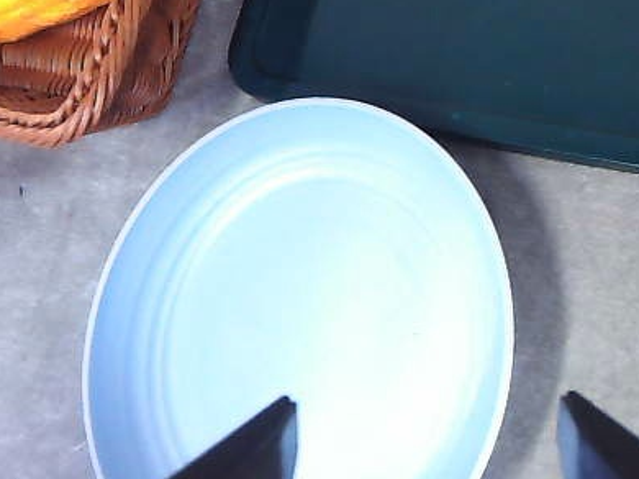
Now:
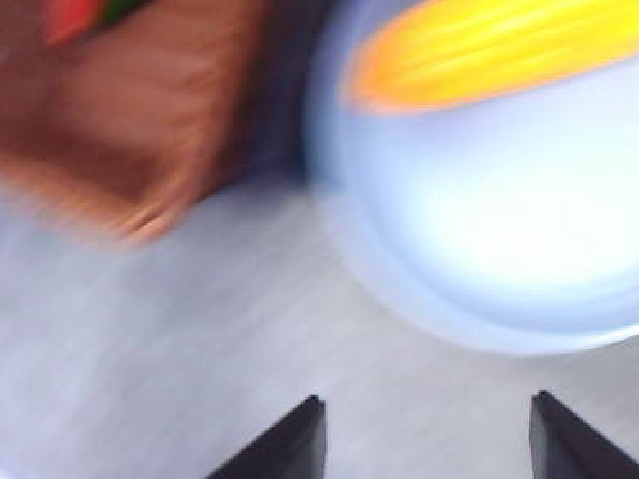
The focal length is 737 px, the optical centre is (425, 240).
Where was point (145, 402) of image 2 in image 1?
[71, 359]
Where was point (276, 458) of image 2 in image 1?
on the gripper
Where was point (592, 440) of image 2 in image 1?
on the gripper
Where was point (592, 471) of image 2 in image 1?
on the gripper
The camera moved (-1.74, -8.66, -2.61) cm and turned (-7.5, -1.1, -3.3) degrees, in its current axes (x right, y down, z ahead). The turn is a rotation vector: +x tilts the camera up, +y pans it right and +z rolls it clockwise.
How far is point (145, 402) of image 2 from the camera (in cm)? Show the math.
In image 1: (71, 359)
Lens distortion: small
Corrected for the turn = (71, 359) rotated by (7.5, 1.1, 3.3) degrees = (89, 241)
Shift in y = 241 - 402 = -161 px
Pixels from centre = 241 - 240 = 1 px
Depth = (focal length * move down - pixels from centre * move ahead) / shift = (737 * (-8.66) - 1 * (-2.61)) / (-161) = (-6382.42 - (-2.61)) / (-161) = -6379.81 / (-161) = 39.6 cm
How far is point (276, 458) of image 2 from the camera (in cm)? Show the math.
In image 1: it moves with the camera, so can't triangulate
Depth by eye ~ 9.7 cm
